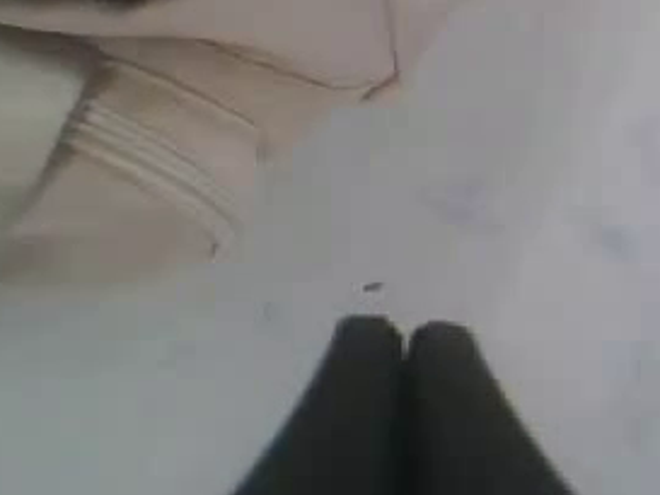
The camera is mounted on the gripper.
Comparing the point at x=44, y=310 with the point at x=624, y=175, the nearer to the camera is the point at x=44, y=310.
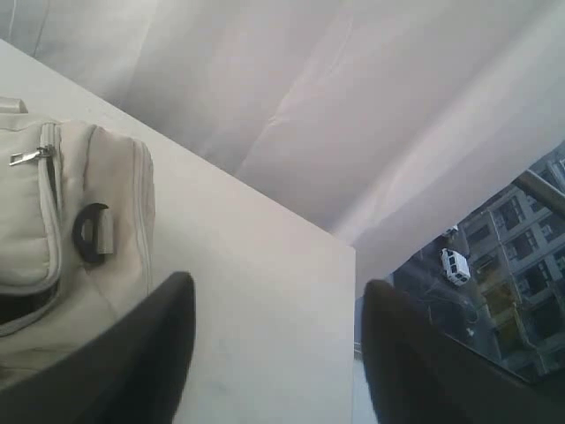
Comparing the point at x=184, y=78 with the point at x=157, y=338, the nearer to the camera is the point at x=157, y=338.
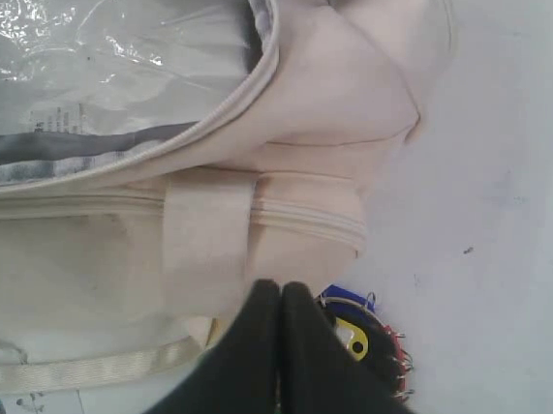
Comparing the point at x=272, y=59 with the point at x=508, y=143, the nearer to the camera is the point at x=272, y=59.
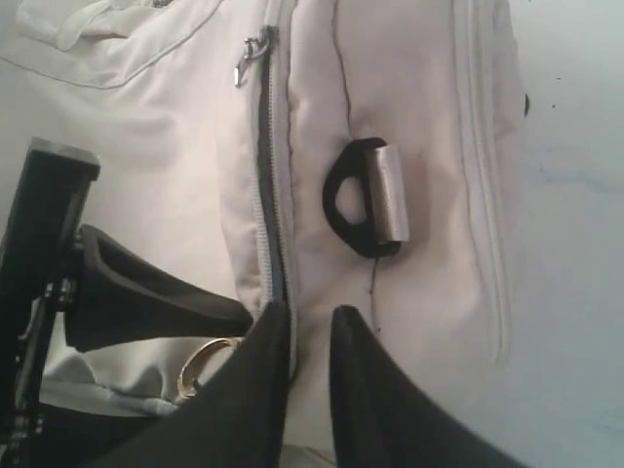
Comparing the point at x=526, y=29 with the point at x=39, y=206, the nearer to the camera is the point at x=39, y=206.
